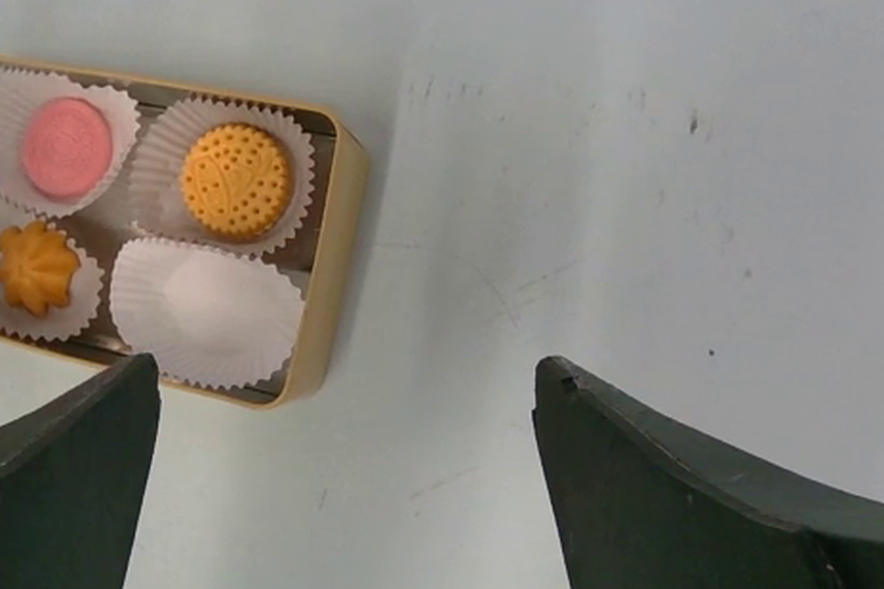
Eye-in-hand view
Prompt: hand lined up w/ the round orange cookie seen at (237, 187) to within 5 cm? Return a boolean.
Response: false

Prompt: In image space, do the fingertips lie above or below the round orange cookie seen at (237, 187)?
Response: In the picture, the fingertips are below the round orange cookie seen at (237, 187).

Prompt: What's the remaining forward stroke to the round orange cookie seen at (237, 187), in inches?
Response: The round orange cookie seen at (237, 187) is 6 in ahead.

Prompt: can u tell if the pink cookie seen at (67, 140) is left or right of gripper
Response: The answer is left.

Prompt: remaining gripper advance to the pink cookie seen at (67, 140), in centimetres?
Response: Roughly 18 cm.

